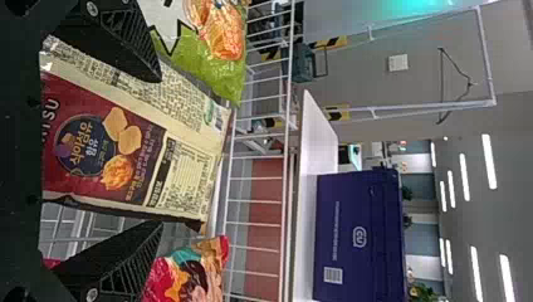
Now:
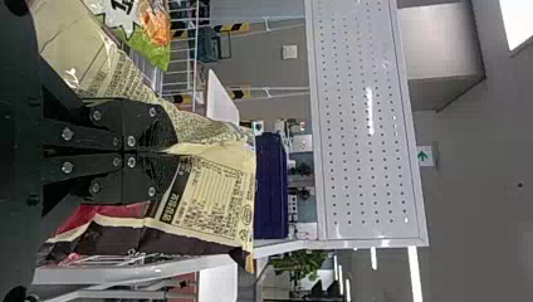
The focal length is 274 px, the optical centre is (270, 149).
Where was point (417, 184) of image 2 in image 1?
out of view
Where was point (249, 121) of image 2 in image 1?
[346, 144]
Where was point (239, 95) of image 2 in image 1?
[336, 116]
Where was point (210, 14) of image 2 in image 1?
[304, 31]
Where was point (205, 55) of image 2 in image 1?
[298, 75]
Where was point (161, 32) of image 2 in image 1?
[230, 38]
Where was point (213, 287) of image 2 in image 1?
out of view
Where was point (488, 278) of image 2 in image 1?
out of view
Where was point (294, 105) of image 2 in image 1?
[407, 125]
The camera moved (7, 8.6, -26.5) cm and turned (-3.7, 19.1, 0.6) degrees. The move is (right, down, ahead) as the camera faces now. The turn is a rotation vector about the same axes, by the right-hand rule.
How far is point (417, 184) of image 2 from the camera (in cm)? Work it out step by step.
In image 1: out of view, so can't triangulate
Depth: about 49.7 cm
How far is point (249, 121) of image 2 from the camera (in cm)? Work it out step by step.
In image 1: (346, 144)
Lens distortion: small
Corrected for the turn = (346, 144) rotated by (3.7, -19.1, -0.6) degrees = (253, 126)
Parallax in y = 126 - 121 = 5 px, too small to triangulate
Depth: about 311.9 cm
